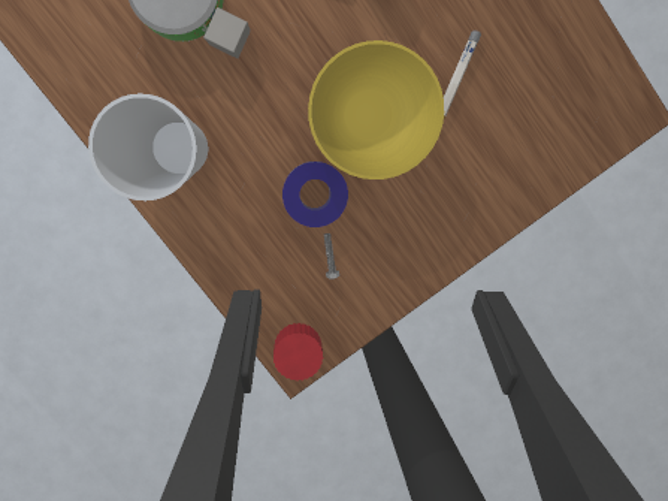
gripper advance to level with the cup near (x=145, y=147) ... 27.7 centimetres
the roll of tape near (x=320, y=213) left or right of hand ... Left
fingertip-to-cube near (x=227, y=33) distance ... 33.7 centimetres
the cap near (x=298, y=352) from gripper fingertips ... 33.1 centimetres
